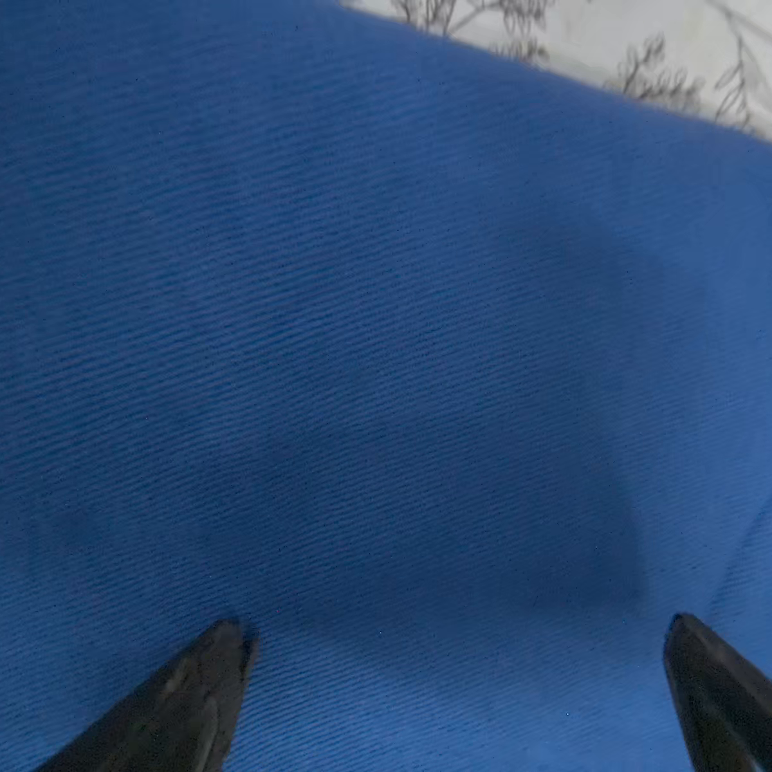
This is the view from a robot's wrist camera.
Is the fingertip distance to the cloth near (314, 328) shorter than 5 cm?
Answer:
No.
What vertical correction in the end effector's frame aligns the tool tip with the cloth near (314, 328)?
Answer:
5.8 cm up.
